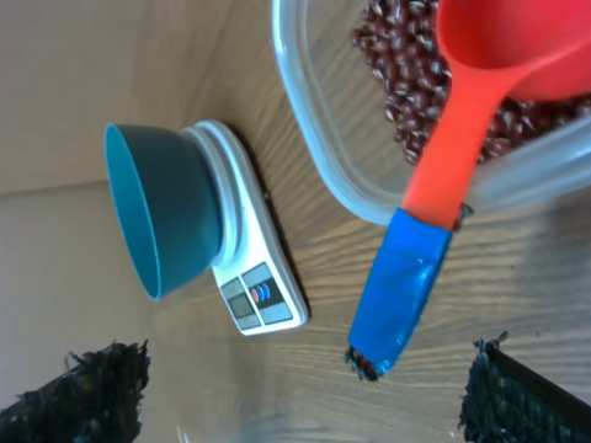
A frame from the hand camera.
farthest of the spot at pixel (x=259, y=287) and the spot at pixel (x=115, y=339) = spot at pixel (x=115, y=339)
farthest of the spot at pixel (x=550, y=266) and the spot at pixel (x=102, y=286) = spot at pixel (x=102, y=286)
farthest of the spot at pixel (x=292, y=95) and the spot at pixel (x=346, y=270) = spot at pixel (x=346, y=270)
